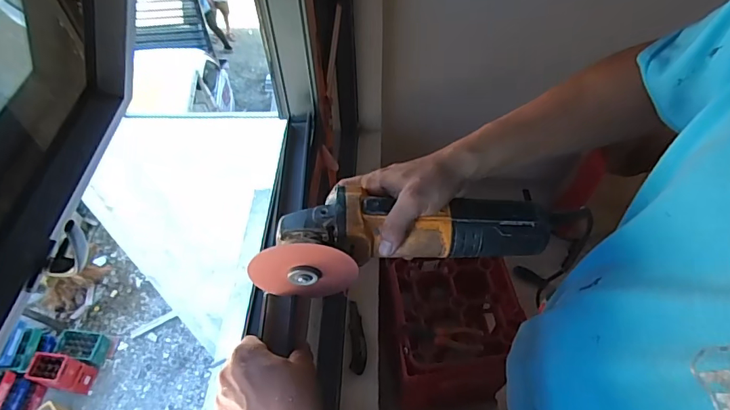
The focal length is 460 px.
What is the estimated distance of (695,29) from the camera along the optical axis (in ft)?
1.21

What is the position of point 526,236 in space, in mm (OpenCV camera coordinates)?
(157, 31, 446)

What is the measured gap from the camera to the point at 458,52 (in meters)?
1.36

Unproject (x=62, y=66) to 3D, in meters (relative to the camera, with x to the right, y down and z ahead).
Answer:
(-0.934, -0.428, 1.416)

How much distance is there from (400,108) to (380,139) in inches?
4.62

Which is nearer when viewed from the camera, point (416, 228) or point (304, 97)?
point (416, 228)

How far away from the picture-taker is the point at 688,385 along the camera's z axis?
0.23 meters

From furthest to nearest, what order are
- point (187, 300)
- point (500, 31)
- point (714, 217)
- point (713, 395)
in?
point (187, 300) > point (500, 31) > point (714, 217) > point (713, 395)

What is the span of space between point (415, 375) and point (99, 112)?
79.2cm

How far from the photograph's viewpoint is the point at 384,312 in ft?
3.54

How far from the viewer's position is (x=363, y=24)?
3.997ft

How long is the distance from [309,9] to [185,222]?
76.41 inches

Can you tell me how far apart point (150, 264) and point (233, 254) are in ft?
1.41

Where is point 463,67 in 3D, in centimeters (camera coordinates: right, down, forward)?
(30.4, -42.5, 141.3)

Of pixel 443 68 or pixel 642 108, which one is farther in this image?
pixel 443 68

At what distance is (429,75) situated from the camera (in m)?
1.42

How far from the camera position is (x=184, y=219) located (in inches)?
88.97

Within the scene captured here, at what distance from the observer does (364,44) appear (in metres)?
1.27

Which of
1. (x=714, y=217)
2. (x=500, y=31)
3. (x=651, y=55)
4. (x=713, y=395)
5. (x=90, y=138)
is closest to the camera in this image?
(x=713, y=395)

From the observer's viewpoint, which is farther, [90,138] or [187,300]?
[187,300]

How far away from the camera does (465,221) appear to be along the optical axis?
1.431ft

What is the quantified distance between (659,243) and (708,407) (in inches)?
3.94

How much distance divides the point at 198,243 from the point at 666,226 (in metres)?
2.34
